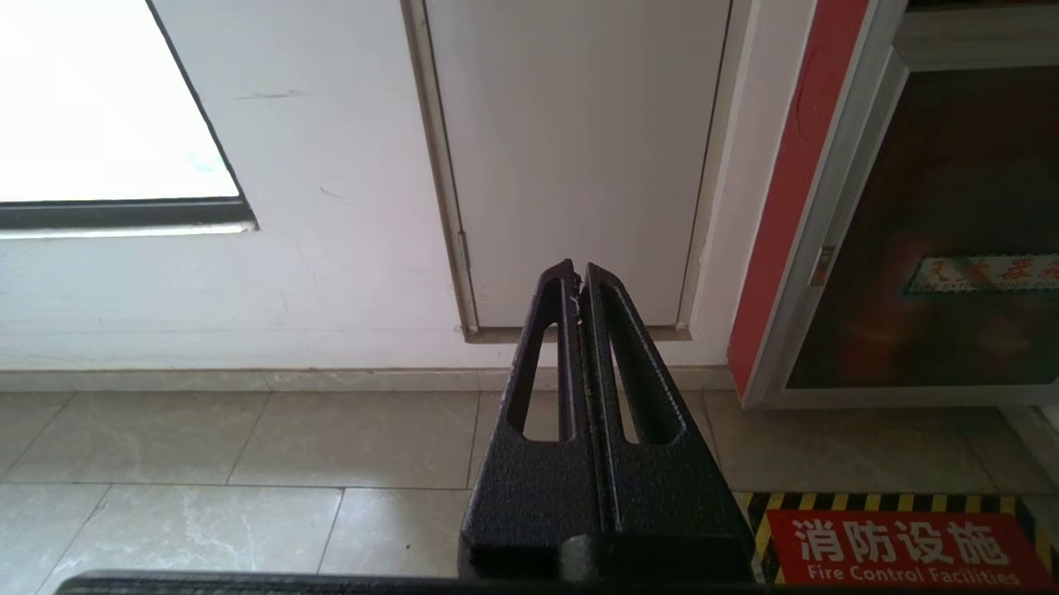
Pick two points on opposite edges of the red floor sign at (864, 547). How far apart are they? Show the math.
True span ≈ 52.0 cm
Edges: (771, 546), (1035, 550)
Apparent span = √((1035 - 771)² + (550 - 546)²) = 264 px
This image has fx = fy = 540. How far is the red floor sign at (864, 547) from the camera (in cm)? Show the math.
Distance from the camera = focal length × true span / apparent span = 540 × 52.0 / 264 = 106.4 cm
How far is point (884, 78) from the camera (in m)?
0.73
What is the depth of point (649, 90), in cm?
97.1
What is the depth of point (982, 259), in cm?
92.0
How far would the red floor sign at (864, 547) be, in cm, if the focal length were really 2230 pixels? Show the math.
Distance from the camera = focal length × true span / apparent span = 2230 × 52.0 / 264 = 439.2 cm
